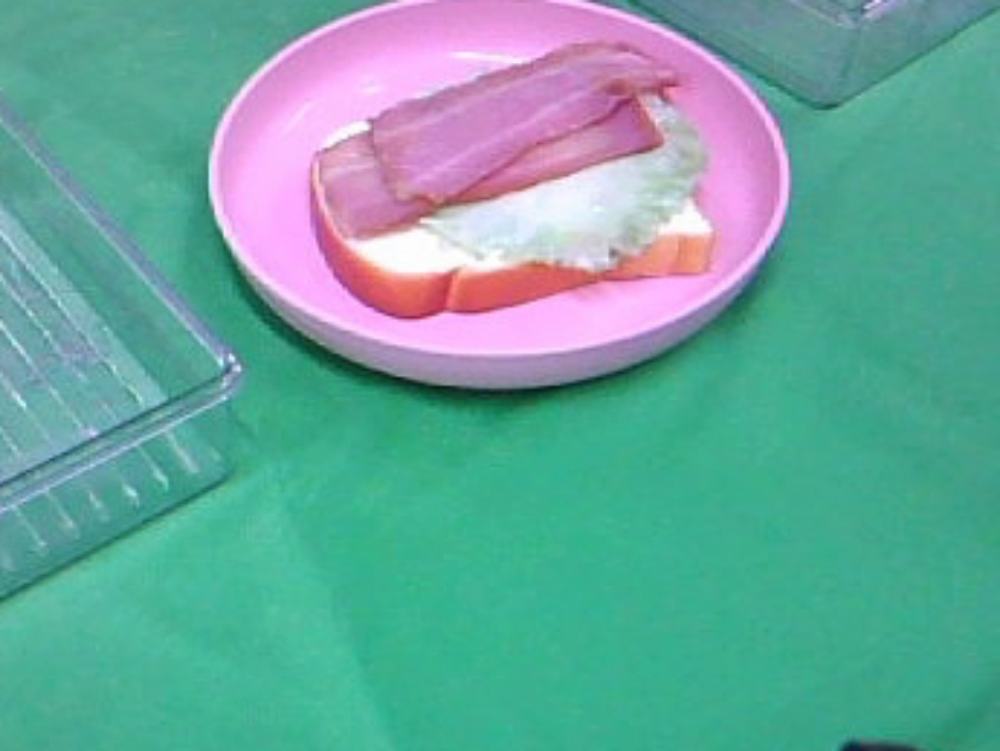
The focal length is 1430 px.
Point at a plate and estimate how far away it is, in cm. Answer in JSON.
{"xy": [401, 47], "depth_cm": 58.5}
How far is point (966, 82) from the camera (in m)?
0.60
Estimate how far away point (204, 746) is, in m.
0.40
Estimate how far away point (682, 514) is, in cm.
45.4
